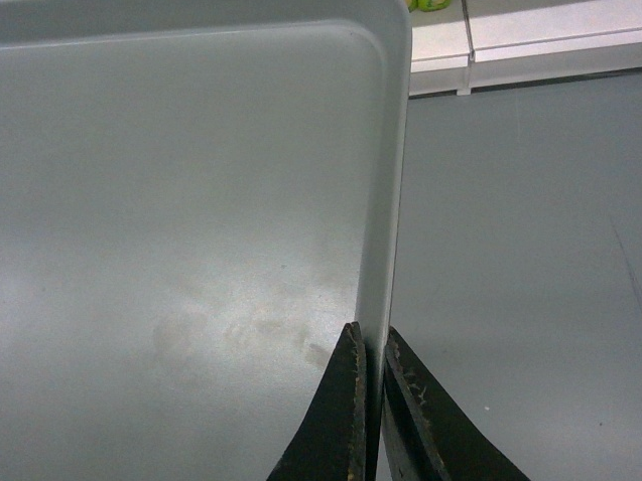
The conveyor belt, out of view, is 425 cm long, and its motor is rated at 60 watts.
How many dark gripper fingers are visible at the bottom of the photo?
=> Two
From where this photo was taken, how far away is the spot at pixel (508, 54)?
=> roughly 1101mm
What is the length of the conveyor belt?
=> The conveyor belt is 425 cm long.
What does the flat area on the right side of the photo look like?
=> It is a plain, smooth grey surface.
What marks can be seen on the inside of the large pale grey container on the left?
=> It has faint brownish smudges on it.
